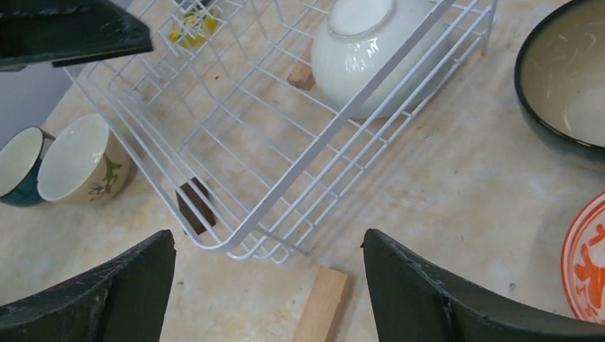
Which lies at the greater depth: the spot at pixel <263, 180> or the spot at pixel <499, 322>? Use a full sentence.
Out of the spot at pixel <263, 180> and the spot at pixel <499, 322>, the one further from the camera is the spot at pixel <263, 180>.
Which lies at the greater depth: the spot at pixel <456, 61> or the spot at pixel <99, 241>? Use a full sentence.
Out of the spot at pixel <456, 61> and the spot at pixel <99, 241>, the one further from the camera is the spot at pixel <99, 241>.
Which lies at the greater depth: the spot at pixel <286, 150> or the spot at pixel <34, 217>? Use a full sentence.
Out of the spot at pixel <286, 150> and the spot at pixel <34, 217>, the one further from the camera is the spot at pixel <34, 217>.
